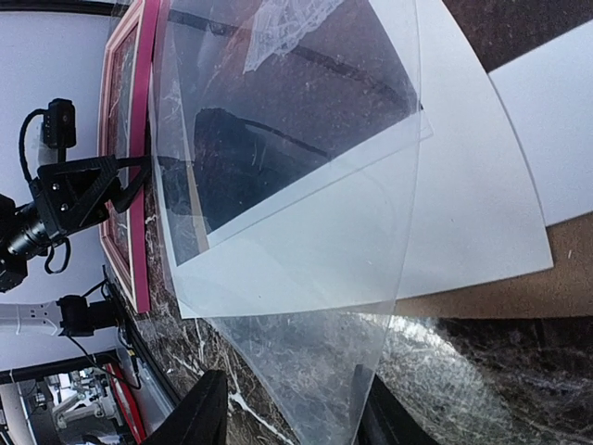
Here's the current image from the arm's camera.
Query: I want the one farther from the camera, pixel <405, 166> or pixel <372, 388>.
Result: Seen from the camera, of pixel <405, 166> and pixel <372, 388> the further one is pixel <405, 166>.
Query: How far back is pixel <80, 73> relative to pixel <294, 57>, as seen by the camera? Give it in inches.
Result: Taking pixel <294, 57> as the reference, pixel <80, 73> is farther away by 19.8 in.
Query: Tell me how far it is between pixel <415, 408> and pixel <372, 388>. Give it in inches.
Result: As the crow flies, pixel <415, 408> to pixel <372, 388> is 2.3 in.
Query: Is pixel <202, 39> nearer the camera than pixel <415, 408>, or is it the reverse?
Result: Looking at pixel <202, 39> and pixel <415, 408>, what sits nearer the lens is pixel <415, 408>.
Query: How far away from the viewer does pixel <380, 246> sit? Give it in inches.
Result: Pixel <380, 246> has a depth from the camera of 4.6 in.
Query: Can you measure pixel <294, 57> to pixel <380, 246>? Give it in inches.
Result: A string stretched from pixel <294, 57> to pixel <380, 246> would measure 3.8 in.
